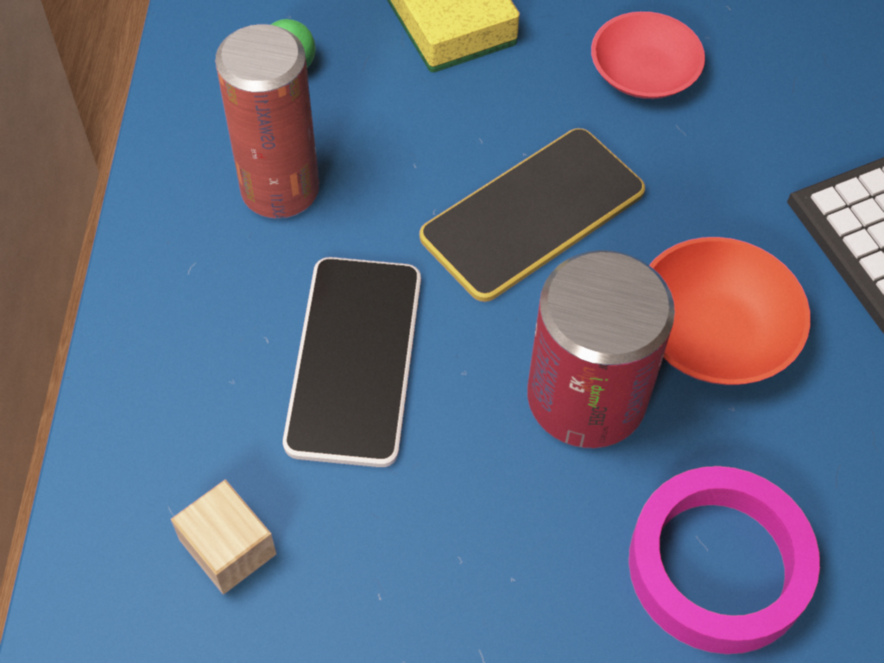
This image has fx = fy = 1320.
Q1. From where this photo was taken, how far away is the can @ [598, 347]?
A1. ~0.704 m

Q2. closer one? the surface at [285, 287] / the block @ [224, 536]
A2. The block @ [224, 536]

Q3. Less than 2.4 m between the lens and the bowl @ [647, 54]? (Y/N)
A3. Y

